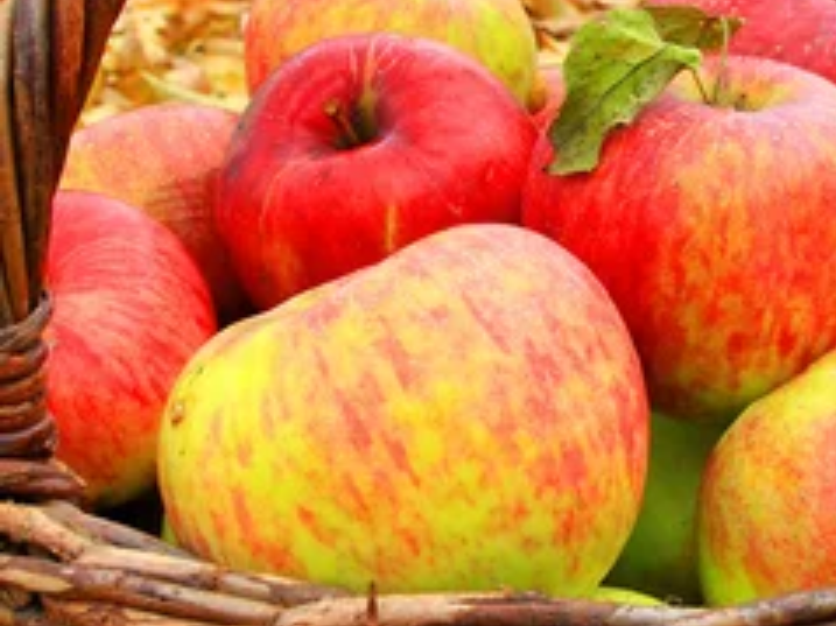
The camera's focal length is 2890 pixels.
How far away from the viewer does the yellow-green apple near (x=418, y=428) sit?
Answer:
about 47.2 centimeters
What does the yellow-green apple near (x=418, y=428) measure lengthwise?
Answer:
about 8.0 centimeters
